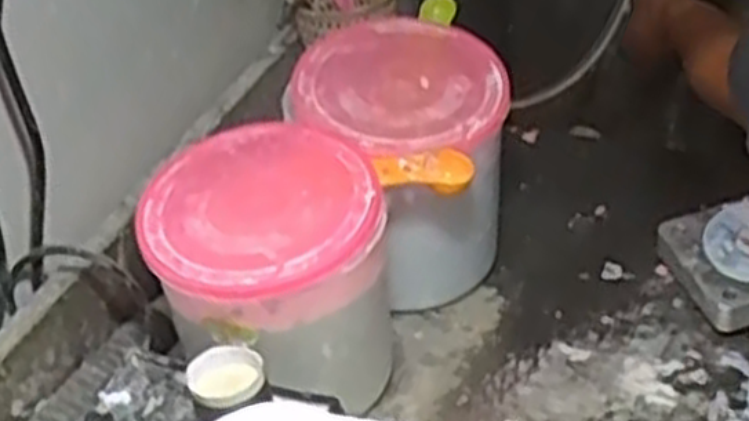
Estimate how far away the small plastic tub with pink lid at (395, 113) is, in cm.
84.7
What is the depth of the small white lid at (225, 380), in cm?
62.2
